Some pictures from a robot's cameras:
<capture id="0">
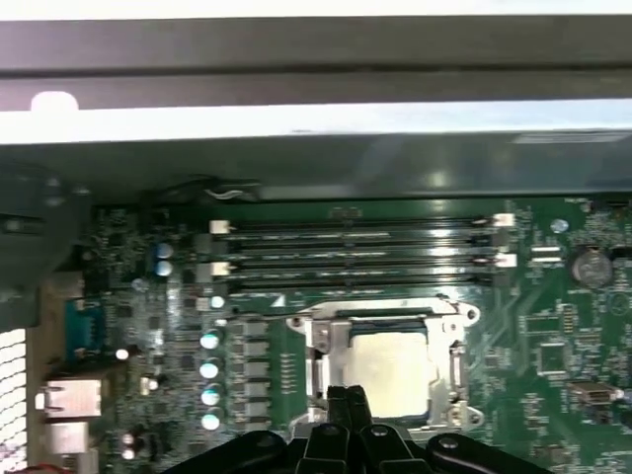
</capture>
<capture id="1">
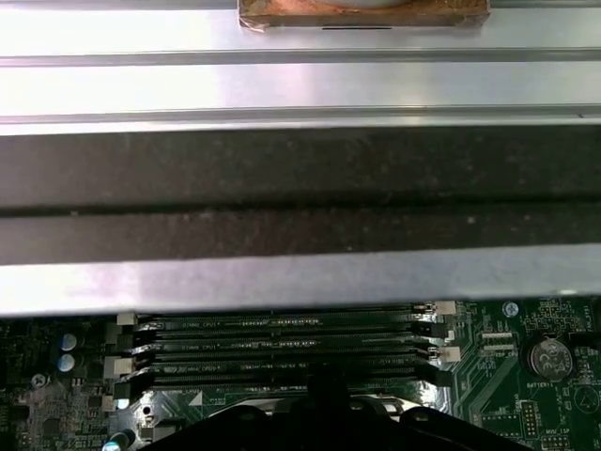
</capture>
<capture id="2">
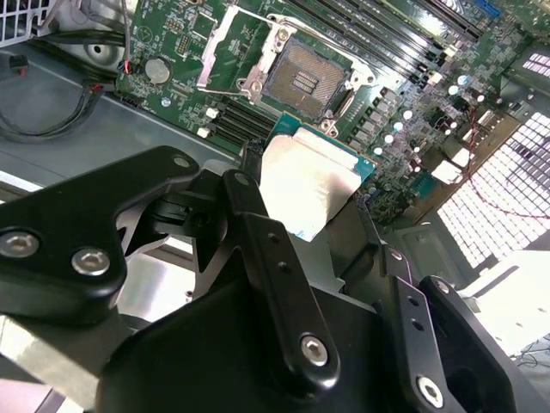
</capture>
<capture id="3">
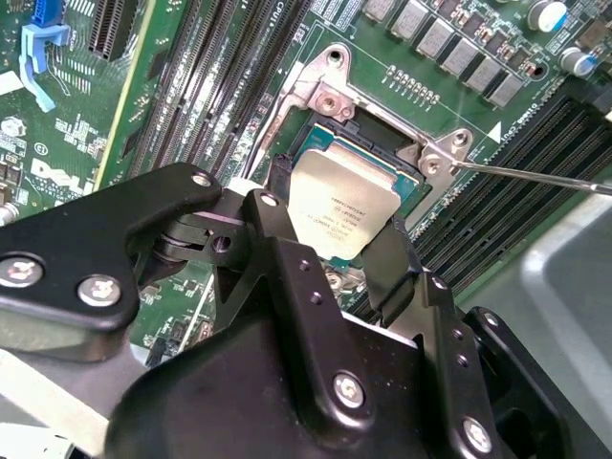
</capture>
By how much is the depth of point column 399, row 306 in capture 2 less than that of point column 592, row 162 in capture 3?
0.054 metres
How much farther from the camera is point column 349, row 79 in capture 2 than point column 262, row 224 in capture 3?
0.186 metres
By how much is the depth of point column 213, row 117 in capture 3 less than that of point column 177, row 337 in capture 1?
0.039 metres
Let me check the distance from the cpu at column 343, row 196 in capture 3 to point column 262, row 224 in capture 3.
0.055 metres
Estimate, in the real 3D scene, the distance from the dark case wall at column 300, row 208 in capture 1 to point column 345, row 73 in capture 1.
0.219 metres
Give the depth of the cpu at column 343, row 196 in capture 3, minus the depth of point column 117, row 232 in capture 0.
-0.059 metres
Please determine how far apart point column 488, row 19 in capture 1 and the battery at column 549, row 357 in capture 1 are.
0.209 metres
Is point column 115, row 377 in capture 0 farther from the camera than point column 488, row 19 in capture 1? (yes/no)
No
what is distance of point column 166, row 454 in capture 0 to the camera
0.203 metres
